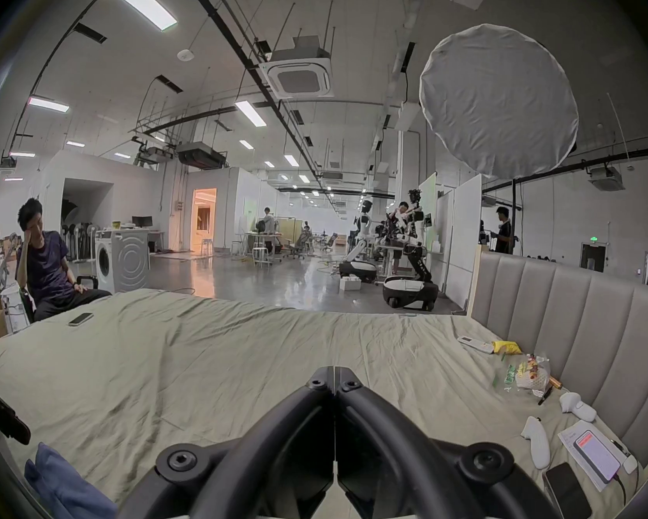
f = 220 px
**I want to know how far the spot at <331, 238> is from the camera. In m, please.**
6.99

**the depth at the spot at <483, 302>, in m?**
0.85

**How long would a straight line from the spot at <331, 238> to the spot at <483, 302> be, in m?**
6.22

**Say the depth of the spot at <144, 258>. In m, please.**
2.20

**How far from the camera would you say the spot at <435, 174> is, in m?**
3.38

